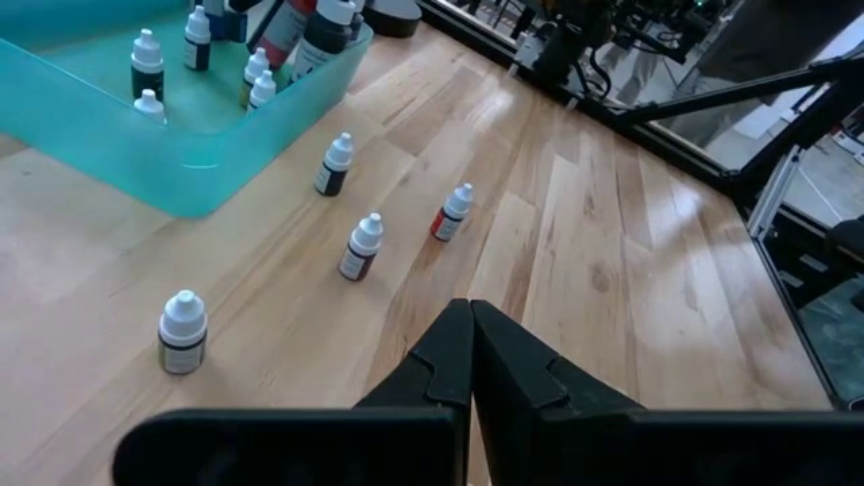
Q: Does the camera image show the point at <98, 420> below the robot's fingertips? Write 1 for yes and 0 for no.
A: 1.
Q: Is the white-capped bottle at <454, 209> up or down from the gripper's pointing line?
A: Down.
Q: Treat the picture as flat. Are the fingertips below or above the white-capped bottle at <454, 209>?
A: Below.
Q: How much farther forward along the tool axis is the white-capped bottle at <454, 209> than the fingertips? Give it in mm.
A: 220 mm.
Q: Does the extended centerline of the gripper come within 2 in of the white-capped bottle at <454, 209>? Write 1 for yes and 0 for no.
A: 1
